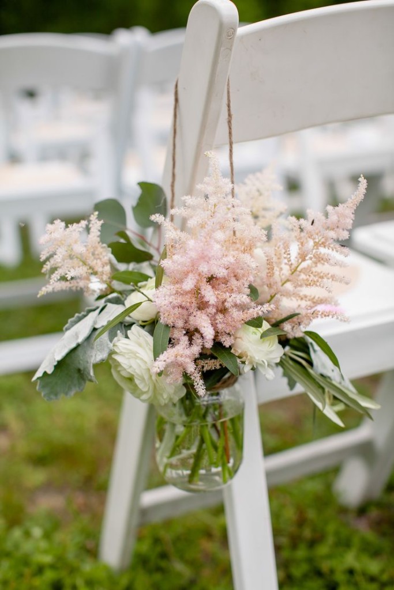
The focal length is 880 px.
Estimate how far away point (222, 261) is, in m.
0.826
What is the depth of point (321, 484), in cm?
171.2
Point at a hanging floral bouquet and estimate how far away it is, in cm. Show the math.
Pixel: (201, 313)
Edges: (48, 355), (343, 279)
Apparent size = sqrt((343 - 48)^2 + (355 - 279)^2) = 305 px
True size ≈ 30.7 cm
Distance from the camera = focal length * true size / apparent size = 880 * 30.7 / 305 = 88.6 cm
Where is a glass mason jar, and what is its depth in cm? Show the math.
Pixel: (201, 439)
Edges: (178, 487), (224, 387)
Apparent size = sqrt((224 - 178)^2 + (487 - 387)^2) = 110 px
True size ≈ 12.8 cm
Distance from the camera = focal length * true size / apparent size = 880 * 12.8 / 110 = 102.4 cm
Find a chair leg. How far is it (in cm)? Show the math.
Pixel: (127, 483)
Edges: (113, 567), (138, 401)
Apparent size = sqrt((138 - 113)^2 + (567 - 401)^2) = 168 px
True size ≈ 24.6 cm
Distance from the camera = focal length * true size / apparent size = 880 * 24.6 / 168 = 128.9 cm
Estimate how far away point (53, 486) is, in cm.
169.7
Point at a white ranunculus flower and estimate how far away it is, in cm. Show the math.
Pixel: (139, 369)
Edges: (117, 336), (165, 403)
Apparent size = sqrt((165 - 117)^2 + (403 - 336)^2) = 82 px
True size ≈ 8.0 cm
Distance from the camera = focal length * true size / apparent size = 880 * 8.0 / 82 = 85.9 cm
